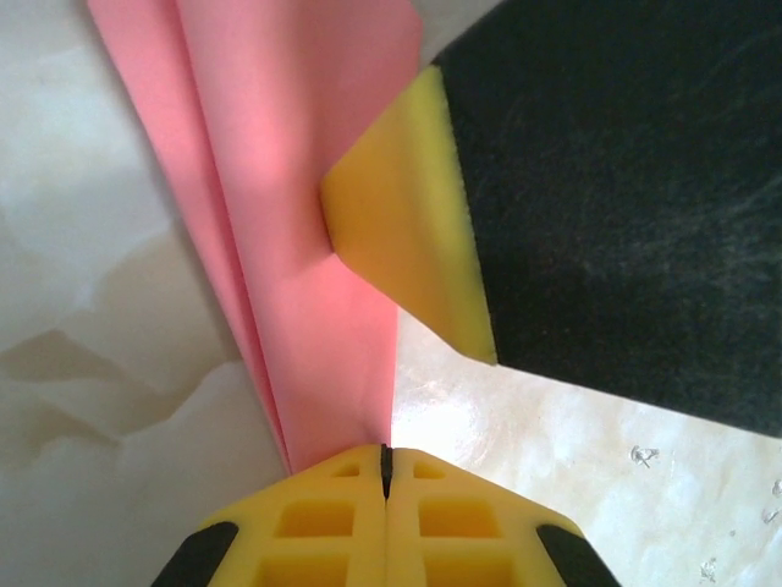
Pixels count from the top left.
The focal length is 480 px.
Q1. What's the fingertip-to-target distance if the target is the thin salmon-pink paper sheet at 253,92?
A1. The fingertips are 7.3 cm from the thin salmon-pink paper sheet at 253,92.

